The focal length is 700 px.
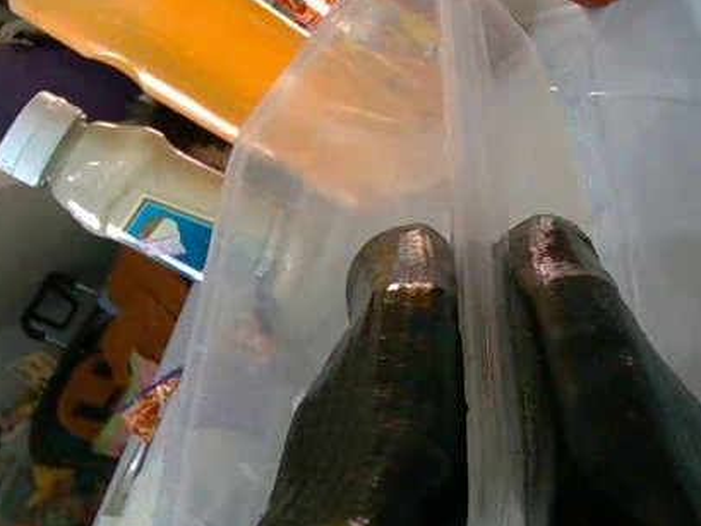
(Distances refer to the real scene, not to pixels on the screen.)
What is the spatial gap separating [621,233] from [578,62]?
0.07 meters

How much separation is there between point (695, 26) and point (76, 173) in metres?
0.28

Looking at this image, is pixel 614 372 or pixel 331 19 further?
pixel 331 19

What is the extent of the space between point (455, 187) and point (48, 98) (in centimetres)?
28.5

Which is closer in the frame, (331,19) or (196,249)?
(331,19)

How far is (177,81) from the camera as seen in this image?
0.912 ft

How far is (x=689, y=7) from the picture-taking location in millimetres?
152

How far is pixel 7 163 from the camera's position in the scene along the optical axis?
327 mm

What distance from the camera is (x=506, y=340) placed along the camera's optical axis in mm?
81

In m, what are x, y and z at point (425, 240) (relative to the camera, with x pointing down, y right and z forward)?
(-0.003, 0.010, 0.090)

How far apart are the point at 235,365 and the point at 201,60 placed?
0.13 meters

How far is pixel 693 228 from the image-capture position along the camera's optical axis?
0.413 feet

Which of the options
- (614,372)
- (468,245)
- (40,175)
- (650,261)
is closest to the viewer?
(614,372)

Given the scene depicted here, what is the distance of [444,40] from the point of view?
0.12m

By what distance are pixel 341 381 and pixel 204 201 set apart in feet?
0.94

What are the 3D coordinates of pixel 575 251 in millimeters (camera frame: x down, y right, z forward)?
(-1, 28, 85)

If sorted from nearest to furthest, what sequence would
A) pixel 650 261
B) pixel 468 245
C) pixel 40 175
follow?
pixel 468 245 → pixel 650 261 → pixel 40 175

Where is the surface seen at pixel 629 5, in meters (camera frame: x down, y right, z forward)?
(-0.070, 0.076, 0.176)

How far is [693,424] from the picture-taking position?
6.1 cm

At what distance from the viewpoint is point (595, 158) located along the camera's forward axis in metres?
0.16

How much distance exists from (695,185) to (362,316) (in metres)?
0.09

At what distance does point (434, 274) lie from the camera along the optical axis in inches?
3.17

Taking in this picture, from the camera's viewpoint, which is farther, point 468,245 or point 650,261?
point 650,261
